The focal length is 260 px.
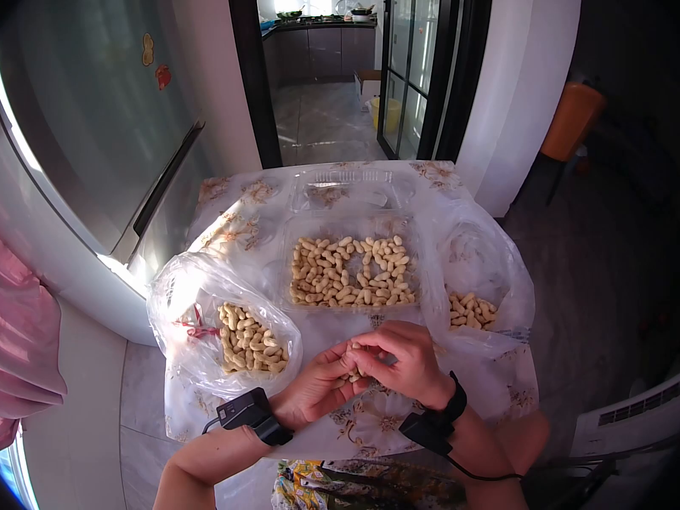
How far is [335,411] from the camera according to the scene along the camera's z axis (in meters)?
0.314

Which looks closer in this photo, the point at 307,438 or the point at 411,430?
the point at 411,430

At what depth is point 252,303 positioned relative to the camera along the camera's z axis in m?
0.318

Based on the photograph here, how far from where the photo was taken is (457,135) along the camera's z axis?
2.918ft

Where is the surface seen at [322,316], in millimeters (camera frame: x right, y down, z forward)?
(-28, 96, 400)

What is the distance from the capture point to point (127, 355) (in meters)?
0.817

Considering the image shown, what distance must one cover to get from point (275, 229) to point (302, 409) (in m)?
0.335

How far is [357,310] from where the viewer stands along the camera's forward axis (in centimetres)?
37.3

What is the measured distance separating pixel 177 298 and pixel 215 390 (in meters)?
0.240

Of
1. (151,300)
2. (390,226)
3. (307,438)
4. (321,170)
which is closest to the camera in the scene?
(307,438)

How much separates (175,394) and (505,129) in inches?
46.26

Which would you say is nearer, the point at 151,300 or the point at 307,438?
the point at 307,438

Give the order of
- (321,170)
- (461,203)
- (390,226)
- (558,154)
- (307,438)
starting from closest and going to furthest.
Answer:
1. (307,438)
2. (461,203)
3. (390,226)
4. (321,170)
5. (558,154)

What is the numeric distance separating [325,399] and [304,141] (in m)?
1.680

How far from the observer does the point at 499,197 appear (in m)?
1.007

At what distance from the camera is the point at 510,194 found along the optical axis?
1.000 m

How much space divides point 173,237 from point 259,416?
1.395 feet

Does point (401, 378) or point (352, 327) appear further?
point (352, 327)

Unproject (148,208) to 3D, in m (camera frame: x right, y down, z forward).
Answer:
(-0.381, -0.091, 0.410)

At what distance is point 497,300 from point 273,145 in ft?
2.740

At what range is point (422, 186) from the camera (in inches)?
22.06

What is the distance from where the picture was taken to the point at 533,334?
85.8cm

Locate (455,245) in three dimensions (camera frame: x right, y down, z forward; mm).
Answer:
(219, -18, 459)
